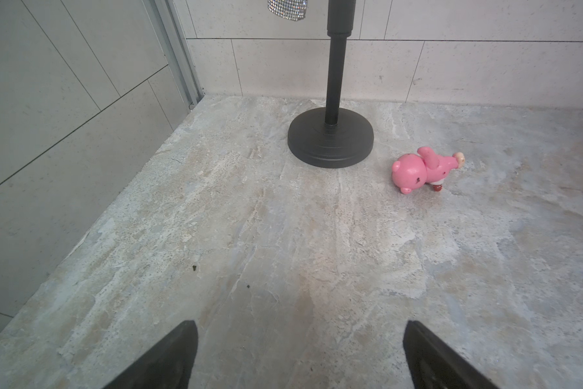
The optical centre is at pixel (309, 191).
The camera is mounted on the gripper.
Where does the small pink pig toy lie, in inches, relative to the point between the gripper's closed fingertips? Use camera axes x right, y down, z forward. (4.4, -3.1, 4.5)
